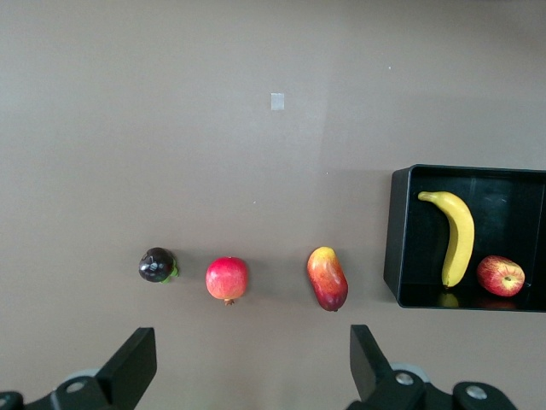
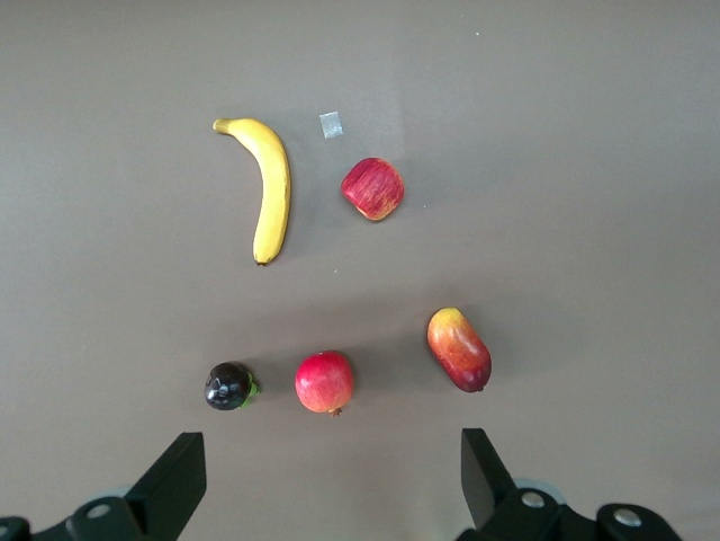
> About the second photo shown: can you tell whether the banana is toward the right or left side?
left
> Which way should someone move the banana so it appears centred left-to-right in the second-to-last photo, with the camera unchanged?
left
